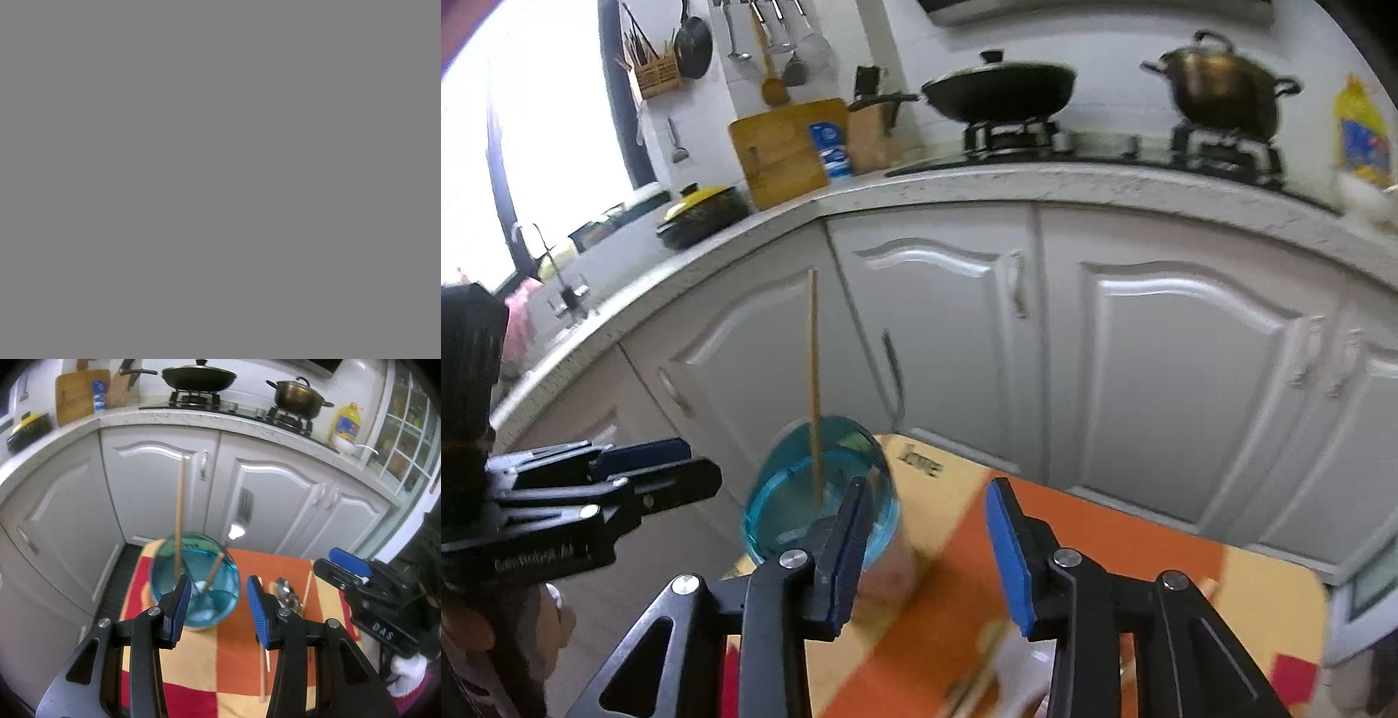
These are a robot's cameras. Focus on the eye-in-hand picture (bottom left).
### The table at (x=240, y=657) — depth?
The table at (x=240, y=657) sits about 0.255 m away.

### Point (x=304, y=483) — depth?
Point (x=304, y=483) sits about 0.540 m away.

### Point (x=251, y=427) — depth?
Point (x=251, y=427) sits about 0.401 m away.

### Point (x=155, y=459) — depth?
Point (x=155, y=459) sits about 0.516 m away.

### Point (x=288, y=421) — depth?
Point (x=288, y=421) sits about 0.588 m away.

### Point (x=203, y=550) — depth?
Point (x=203, y=550) sits about 0.255 m away.

